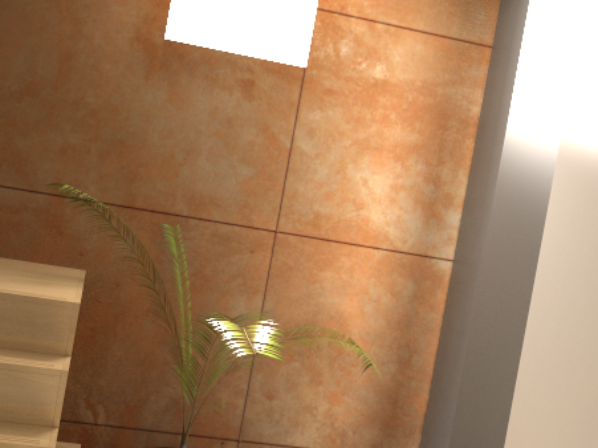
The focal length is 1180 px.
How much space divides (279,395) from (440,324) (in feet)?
2.57

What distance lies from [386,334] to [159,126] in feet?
4.37

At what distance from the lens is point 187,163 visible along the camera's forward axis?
5.02 meters

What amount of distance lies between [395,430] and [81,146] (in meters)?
1.83

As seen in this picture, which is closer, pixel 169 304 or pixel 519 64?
pixel 519 64

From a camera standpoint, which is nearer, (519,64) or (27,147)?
(519,64)

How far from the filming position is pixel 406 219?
5181 millimetres

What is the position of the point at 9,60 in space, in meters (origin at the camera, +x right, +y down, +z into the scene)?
(-1.15, -0.66, 4.88)

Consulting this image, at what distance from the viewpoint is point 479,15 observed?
5169mm

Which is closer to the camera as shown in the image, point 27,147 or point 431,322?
point 27,147

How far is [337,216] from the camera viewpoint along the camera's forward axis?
16.8 ft

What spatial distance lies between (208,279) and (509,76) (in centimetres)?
153

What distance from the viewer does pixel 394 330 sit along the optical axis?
5.21 metres

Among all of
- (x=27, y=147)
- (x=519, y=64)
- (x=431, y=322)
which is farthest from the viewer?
(x=431, y=322)

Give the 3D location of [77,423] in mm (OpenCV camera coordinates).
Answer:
(-910, 828, 5028)

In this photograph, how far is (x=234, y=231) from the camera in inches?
200

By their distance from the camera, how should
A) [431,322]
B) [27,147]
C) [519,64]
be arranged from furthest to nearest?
1. [431,322]
2. [27,147]
3. [519,64]

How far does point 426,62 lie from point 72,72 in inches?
58.8

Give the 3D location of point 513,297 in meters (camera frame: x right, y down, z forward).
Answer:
(0.76, 0.26, 4.14)

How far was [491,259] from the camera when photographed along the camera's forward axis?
4.34m

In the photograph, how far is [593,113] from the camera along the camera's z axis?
3.37 meters

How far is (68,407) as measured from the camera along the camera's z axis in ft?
16.5

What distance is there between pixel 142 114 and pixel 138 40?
30 centimetres
